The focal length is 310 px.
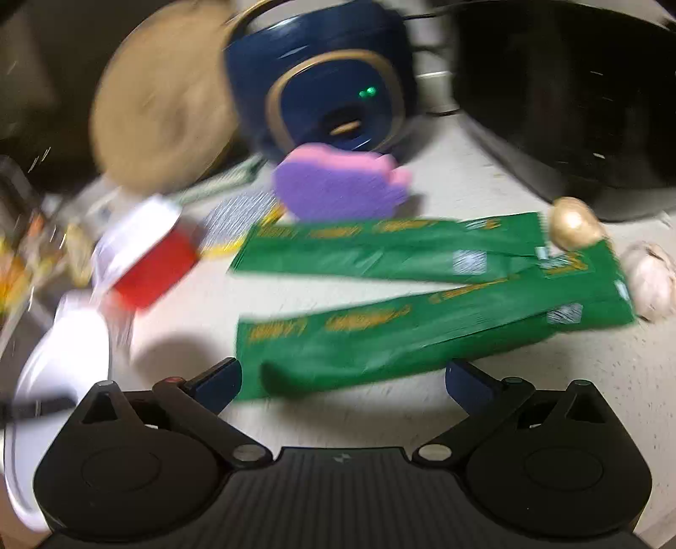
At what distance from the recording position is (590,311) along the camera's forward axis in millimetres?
125

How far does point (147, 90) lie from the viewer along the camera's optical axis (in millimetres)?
367

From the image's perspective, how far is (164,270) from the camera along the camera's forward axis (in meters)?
0.28

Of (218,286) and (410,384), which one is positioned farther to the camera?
(218,286)

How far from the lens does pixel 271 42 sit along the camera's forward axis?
0.673 ft

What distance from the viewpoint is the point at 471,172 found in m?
0.28

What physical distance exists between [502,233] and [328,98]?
178mm

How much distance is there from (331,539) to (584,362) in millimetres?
163

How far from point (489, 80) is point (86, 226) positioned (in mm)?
851

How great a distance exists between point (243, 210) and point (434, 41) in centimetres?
39.2

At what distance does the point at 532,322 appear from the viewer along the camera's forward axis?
13.8cm

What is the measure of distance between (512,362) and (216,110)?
46.4cm

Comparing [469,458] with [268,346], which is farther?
[268,346]

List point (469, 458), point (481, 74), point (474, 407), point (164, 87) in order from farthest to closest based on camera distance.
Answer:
point (164, 87) → point (481, 74) → point (474, 407) → point (469, 458)

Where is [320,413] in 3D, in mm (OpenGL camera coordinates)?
(-12, -69, -162)

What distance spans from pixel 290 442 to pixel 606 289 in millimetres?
187

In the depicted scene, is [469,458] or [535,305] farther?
[535,305]

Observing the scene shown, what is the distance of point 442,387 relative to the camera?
15.2 cm

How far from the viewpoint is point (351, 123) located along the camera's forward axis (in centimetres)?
25.5

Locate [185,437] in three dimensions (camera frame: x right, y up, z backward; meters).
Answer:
(-0.034, -0.033, -0.057)

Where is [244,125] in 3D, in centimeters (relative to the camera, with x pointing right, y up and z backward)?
(-10.6, 17.3, -29.6)

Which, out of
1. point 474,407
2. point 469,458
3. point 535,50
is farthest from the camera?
point 535,50

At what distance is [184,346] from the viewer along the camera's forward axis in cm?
22.9
